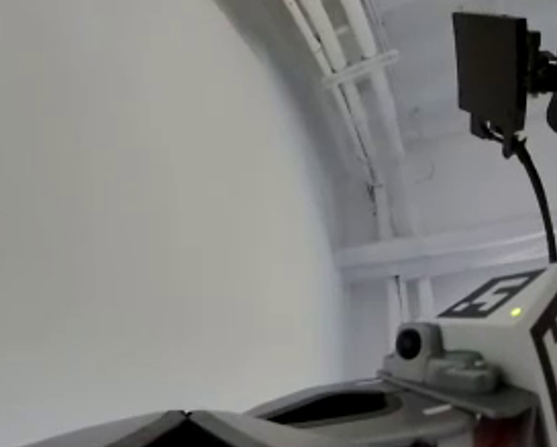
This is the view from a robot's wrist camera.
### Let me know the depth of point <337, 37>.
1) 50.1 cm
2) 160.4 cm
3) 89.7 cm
2

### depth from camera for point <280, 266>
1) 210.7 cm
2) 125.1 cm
2

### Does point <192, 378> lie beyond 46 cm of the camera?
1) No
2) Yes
2

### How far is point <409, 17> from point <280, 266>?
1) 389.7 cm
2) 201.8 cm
2

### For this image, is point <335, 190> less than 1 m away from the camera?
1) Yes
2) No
2

